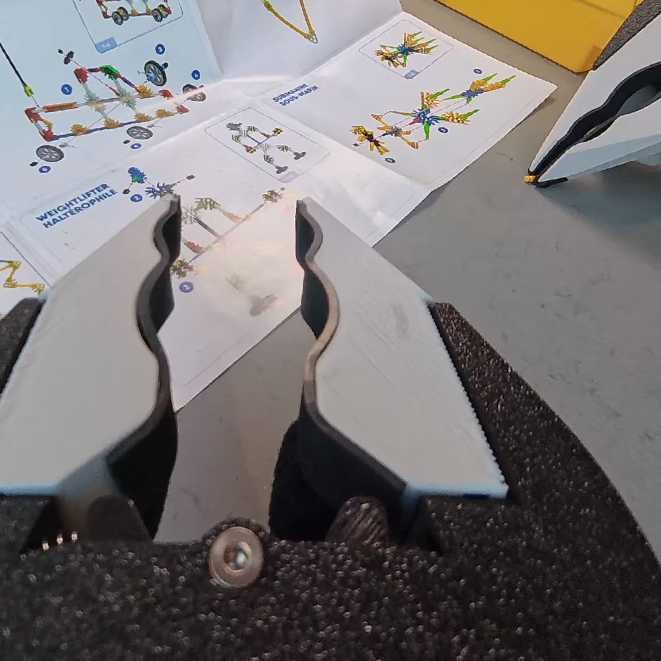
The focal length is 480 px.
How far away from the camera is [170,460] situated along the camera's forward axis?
0.156 m

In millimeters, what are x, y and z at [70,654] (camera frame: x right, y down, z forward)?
(-25, 30, 47)

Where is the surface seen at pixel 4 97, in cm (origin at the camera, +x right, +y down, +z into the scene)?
(-19.9, -14.1, 23.9)

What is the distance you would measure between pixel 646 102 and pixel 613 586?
317 millimetres

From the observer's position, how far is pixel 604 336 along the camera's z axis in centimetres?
25.4

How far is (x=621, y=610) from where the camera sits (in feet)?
0.211

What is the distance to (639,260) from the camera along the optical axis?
11.40 inches

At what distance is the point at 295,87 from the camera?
0.335 metres

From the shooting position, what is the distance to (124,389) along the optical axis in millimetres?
74

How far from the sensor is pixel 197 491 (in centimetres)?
17.4

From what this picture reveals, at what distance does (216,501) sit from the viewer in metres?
0.174

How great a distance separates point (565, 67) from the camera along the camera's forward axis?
1.379 feet

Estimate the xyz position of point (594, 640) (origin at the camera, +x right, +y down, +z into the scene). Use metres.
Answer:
(0.025, 0.030, 0.061)
